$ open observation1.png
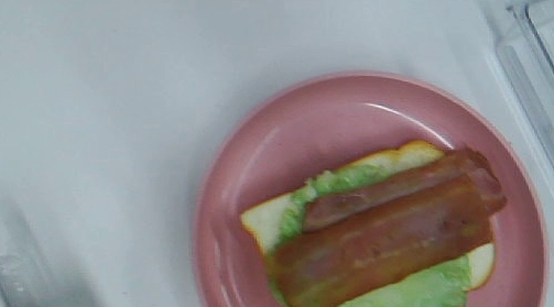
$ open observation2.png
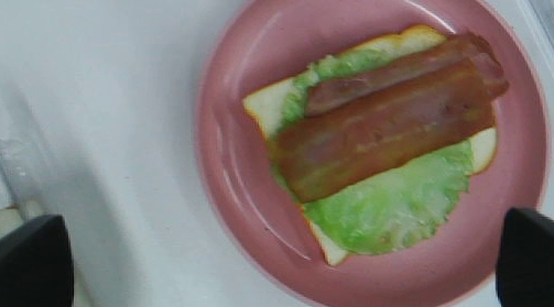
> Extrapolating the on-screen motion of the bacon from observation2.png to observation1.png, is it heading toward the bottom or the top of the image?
The bottom
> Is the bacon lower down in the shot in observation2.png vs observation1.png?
No
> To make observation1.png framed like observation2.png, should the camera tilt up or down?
Down
